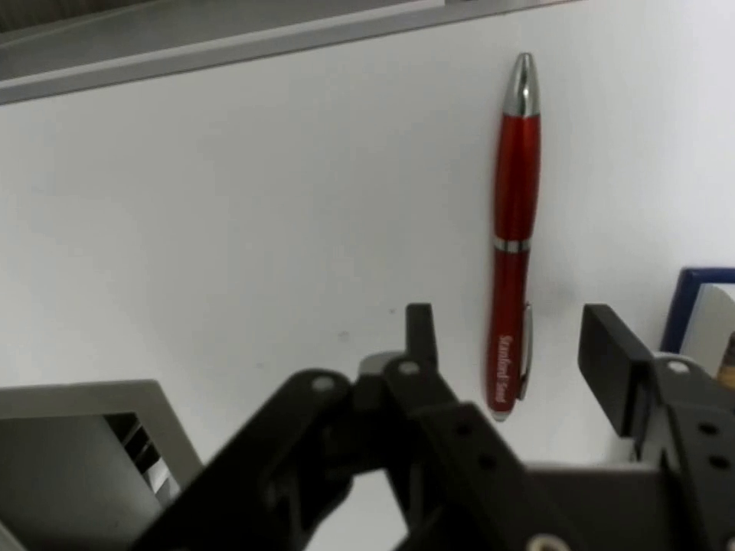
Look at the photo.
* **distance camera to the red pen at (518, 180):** 16.3 cm.
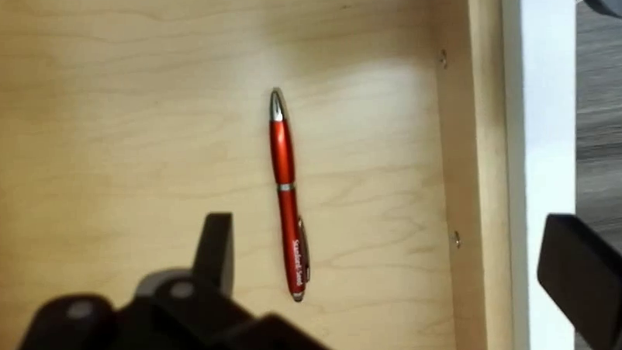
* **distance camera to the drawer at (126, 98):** 31.4 cm.
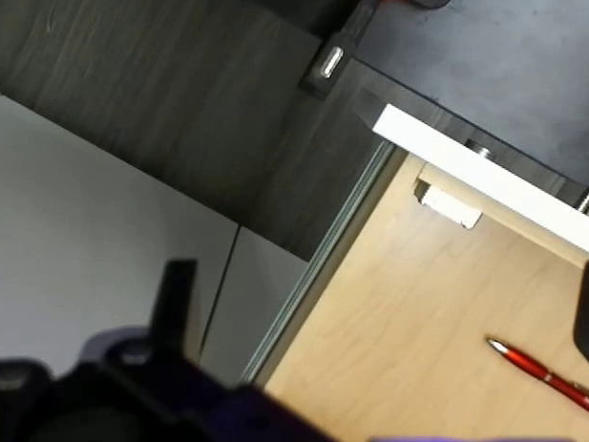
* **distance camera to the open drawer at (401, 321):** 55.8 cm.
